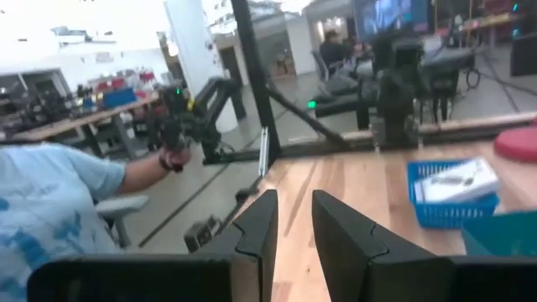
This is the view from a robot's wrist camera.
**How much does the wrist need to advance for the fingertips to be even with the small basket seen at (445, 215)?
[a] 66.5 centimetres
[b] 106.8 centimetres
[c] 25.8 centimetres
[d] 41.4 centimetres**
[c]

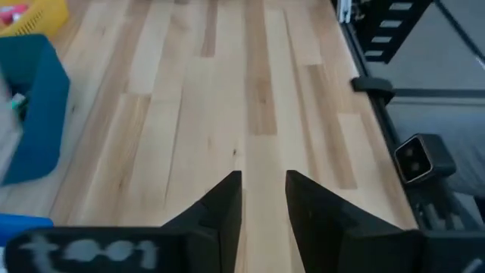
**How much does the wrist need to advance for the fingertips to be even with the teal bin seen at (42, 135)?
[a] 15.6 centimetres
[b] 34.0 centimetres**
[a]

